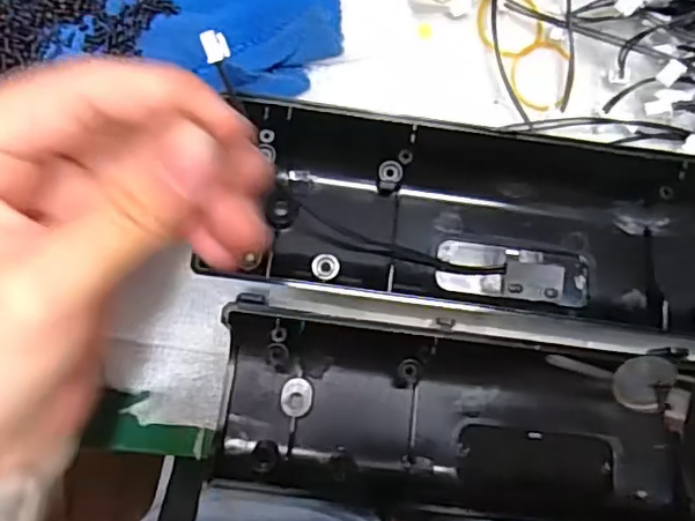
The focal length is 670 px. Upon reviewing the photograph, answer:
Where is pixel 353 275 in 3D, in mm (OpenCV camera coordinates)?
(2, 5, 265)

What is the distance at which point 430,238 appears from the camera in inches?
10.65

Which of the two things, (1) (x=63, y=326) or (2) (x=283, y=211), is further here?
(2) (x=283, y=211)

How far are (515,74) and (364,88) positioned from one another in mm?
66

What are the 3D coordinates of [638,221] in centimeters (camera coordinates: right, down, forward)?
(12.1, -1.7, 27.4)

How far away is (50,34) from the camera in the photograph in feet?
0.91

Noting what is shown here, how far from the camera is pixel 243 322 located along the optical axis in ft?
0.87

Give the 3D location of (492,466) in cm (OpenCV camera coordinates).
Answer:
(5.8, 8.2, 27.5)

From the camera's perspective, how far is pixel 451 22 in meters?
0.29

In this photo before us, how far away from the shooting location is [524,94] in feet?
0.93

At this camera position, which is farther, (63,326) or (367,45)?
(367,45)

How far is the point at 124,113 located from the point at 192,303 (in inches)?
5.02

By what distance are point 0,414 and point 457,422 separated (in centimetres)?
16.7

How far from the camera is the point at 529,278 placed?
26.9 centimetres

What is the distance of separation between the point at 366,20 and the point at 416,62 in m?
0.03

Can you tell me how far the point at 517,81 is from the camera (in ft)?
0.93

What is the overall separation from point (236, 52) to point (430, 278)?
12.3 centimetres

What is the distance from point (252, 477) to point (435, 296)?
0.10 m

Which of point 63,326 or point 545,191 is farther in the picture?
point 545,191

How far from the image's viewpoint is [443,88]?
29.1cm

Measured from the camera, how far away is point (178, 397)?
0.28 meters
